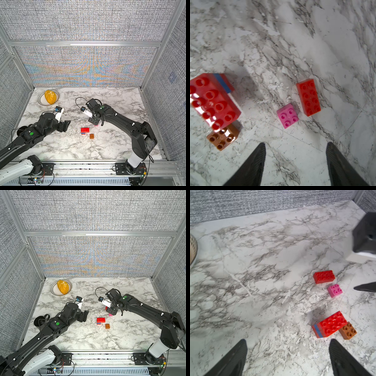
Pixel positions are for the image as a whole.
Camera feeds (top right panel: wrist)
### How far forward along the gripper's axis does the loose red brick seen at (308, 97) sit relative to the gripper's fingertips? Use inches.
4.4 in

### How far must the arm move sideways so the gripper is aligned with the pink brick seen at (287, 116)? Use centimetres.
left by 1.9 cm

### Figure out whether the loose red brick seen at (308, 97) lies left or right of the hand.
right

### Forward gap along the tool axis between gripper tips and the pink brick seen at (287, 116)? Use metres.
0.092 m

